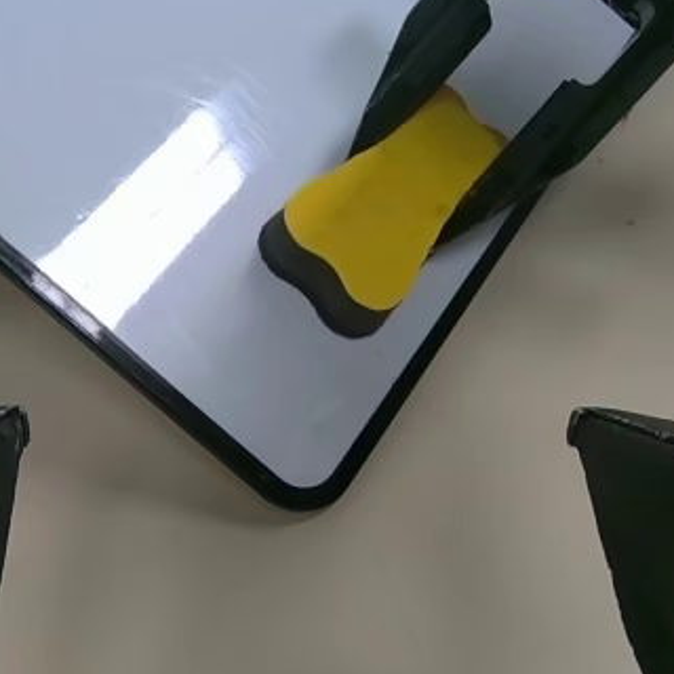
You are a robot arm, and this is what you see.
The real width of the eraser is roughly 2.9 cm.
